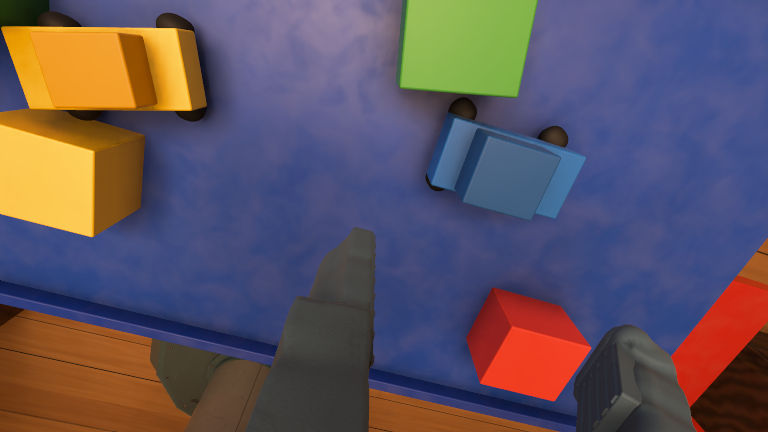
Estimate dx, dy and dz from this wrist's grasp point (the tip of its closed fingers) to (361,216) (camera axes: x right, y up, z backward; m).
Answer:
(-0.017, 0.020, -0.237)

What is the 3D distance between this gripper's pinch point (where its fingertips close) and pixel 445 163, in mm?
182

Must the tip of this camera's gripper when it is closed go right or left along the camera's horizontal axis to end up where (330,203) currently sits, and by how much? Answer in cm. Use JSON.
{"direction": "left", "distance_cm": 4.9}

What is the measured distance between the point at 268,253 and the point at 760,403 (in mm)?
1134

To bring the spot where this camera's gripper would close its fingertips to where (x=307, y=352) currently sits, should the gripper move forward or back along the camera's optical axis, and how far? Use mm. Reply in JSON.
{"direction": "back", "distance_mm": 73}

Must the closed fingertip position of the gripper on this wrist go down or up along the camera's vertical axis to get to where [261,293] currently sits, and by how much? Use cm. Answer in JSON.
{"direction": "down", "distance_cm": 6.9}

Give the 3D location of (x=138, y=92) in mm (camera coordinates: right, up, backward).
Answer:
(-180, 90, -267)

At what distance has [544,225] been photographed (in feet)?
1.289

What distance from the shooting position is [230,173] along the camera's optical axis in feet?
1.203

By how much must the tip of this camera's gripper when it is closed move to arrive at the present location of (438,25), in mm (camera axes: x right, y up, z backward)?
(45, 154, -105)

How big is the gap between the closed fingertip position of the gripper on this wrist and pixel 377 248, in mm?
253

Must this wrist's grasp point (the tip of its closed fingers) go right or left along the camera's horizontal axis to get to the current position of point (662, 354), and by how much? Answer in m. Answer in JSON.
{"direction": "right", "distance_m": 0.103}

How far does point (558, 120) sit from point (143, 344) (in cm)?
127.0

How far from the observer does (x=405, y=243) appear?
40.0cm

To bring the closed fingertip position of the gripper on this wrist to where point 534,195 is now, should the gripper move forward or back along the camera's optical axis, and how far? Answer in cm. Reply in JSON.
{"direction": "forward", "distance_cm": 13.4}

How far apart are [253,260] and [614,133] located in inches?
15.54

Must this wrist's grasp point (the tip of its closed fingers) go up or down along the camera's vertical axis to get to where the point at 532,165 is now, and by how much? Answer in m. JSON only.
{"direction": "up", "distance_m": 0.059}

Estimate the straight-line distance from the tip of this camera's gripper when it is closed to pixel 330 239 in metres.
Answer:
0.253

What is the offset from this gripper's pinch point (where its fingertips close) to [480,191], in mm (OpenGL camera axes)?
(82, 40, -132)

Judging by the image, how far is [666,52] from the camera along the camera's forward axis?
0.327 metres
